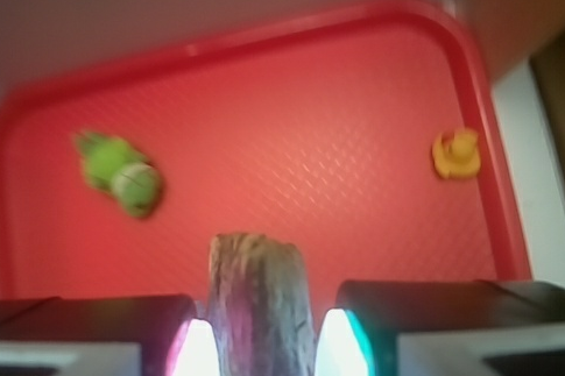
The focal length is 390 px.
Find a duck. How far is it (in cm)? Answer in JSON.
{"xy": [457, 153], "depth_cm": 24.1}
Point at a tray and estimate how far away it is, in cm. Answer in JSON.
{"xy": [249, 77], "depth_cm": 28.6}
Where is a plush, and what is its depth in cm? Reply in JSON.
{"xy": [119, 172], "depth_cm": 26.8}
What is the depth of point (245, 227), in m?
0.276
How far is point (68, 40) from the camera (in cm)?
26.1
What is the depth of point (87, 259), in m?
0.293
